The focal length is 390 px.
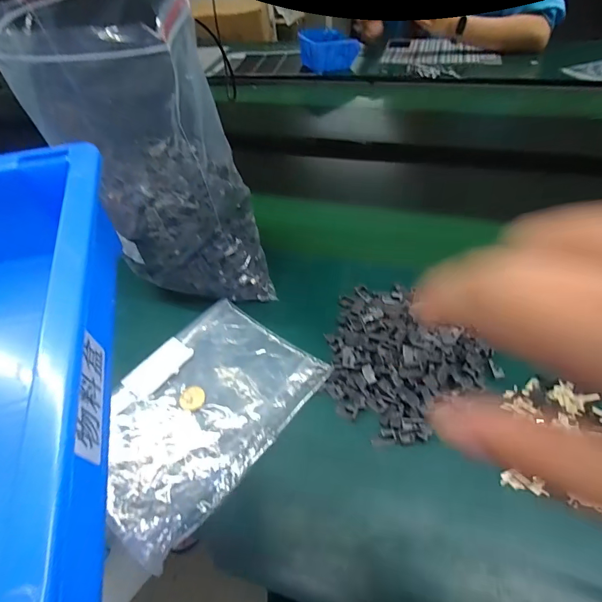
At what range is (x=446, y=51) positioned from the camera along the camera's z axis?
1.08 m

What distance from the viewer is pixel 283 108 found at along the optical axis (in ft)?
3.17

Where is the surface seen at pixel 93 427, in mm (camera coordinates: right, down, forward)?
(-79, 49, 150)

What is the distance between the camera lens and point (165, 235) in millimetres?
393

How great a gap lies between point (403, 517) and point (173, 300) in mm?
416

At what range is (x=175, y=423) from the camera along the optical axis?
0.38m

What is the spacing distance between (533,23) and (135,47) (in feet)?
3.59

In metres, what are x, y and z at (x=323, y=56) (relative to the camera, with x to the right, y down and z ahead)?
(0.056, -0.614, 0.983)

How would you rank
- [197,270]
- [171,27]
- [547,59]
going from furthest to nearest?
[547,59] > [197,270] > [171,27]

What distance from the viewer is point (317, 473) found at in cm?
33.8

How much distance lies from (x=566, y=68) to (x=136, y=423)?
3.672ft

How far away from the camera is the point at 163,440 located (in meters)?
0.37

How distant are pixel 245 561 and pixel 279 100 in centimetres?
95.1

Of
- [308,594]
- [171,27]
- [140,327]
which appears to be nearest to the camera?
[171,27]

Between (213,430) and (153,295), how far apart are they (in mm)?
258

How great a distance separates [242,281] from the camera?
1.517 ft

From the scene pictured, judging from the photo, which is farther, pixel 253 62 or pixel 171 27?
pixel 253 62

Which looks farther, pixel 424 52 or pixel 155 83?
pixel 424 52

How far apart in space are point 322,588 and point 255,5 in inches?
62.15

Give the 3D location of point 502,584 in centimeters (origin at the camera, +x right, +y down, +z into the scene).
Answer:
(14.4, 20.3, 28.0)

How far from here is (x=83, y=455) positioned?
0.14 meters

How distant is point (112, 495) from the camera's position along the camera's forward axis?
0.35 metres

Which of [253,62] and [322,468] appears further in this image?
[253,62]
